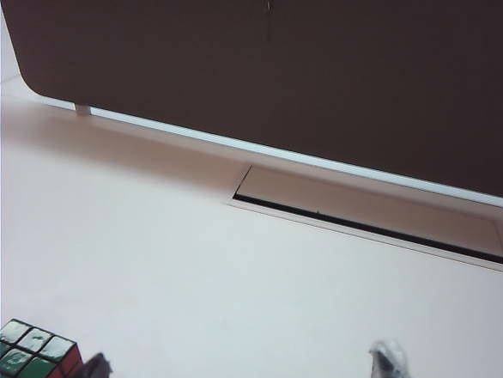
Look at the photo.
* **the cube at [30, 370] offset from the gripper tips along pointing direction:** 102 mm.
* **Up/down to aim the jaws at the cube at [30, 370] (camera frame):** Down.
* **the cube at [30, 370] left or right of hand:** Left.
